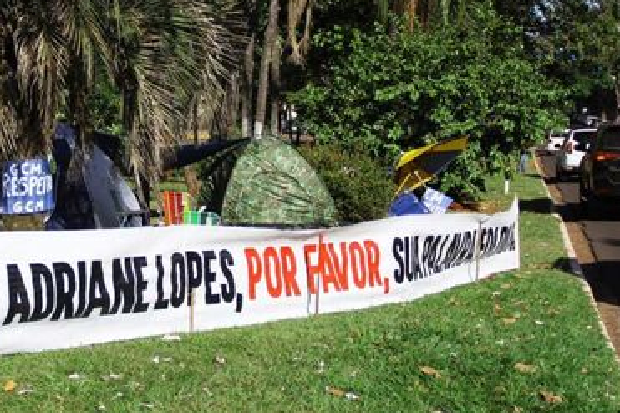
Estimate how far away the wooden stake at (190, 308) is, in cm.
797.3
